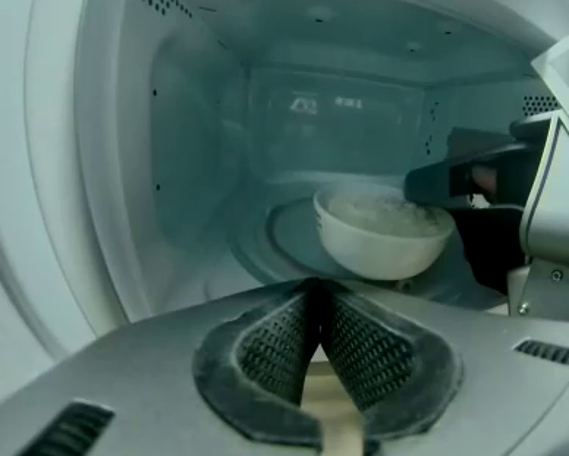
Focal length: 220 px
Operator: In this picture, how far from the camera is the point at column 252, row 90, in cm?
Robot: 28.0
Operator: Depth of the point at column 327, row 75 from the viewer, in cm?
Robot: 26.4
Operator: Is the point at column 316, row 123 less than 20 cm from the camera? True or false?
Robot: False.
